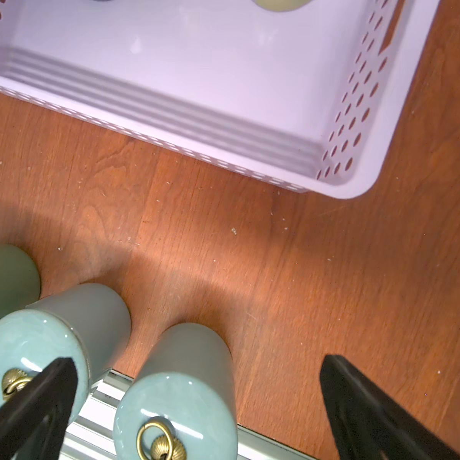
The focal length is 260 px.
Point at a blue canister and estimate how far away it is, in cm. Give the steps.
Pixel: (75, 324)
Endpoints: (5, 316), (98, 382)
Size in the image = √((98 - 5)² + (382 - 316)²) = 114 px
Real size ≈ 7.3 cm
Depth = focal length × real size / size in the image = 260 × 7.3 / 114 = 16.6 cm
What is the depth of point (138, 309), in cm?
24.6
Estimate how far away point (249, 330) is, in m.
0.23
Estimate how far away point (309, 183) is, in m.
0.15
